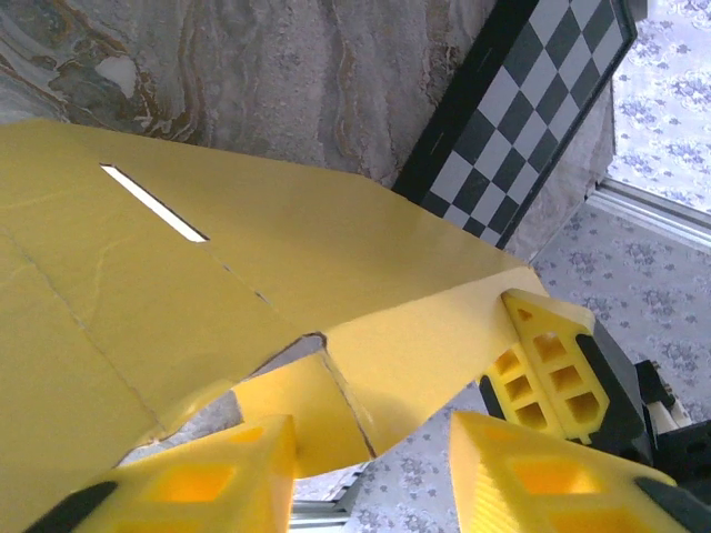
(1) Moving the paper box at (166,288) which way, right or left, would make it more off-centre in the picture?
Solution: Left
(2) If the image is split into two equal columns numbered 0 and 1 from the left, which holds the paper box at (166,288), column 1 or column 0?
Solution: Column 0
